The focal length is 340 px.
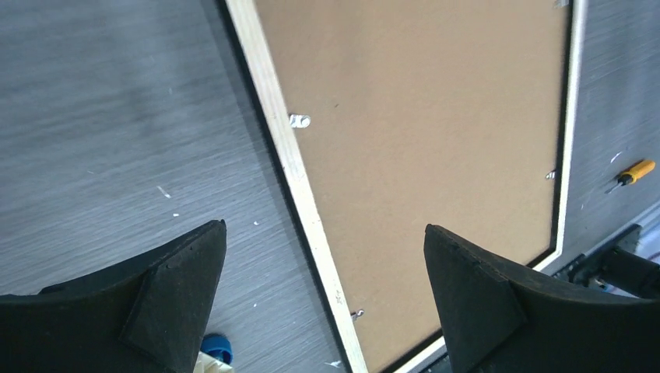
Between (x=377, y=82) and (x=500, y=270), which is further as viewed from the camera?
(x=377, y=82)

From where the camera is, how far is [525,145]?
362 mm

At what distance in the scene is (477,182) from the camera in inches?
13.53

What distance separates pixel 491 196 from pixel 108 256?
0.352 metres

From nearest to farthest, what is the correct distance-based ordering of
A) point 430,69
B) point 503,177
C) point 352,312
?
1. point 430,69
2. point 352,312
3. point 503,177

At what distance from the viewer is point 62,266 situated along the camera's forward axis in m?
0.199

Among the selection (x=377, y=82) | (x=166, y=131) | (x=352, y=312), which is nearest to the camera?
(x=166, y=131)

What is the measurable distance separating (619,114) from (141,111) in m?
0.573

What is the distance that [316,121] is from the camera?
0.237 m

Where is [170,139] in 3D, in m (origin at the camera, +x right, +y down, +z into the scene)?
(-0.098, -0.030, 0.206)

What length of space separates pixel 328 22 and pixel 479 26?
142mm

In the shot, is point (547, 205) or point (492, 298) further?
point (547, 205)

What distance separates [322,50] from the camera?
22.4cm

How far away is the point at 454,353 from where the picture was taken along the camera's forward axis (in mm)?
113

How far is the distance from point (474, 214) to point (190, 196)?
11.18 inches

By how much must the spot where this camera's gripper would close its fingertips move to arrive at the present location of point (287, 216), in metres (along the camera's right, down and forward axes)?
(-0.030, 0.004, 0.113)

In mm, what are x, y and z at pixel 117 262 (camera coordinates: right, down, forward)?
(-136, 47, 213)

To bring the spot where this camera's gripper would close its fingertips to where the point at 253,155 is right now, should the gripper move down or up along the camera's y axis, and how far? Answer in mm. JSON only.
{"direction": "up", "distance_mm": 41}

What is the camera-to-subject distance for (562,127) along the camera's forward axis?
37.7 centimetres

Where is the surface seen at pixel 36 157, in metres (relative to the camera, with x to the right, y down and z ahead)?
(-0.157, -0.017, 0.178)

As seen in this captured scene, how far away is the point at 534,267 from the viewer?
0.439 m

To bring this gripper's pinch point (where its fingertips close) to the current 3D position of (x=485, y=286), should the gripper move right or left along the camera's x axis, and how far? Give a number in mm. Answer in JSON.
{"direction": "right", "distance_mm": 45}

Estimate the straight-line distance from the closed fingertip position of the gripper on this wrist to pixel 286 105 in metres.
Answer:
0.107

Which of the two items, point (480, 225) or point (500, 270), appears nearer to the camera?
point (500, 270)

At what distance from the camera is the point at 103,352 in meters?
0.069

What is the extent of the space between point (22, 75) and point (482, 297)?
0.740 ft

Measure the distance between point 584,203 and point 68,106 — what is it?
23.90 inches
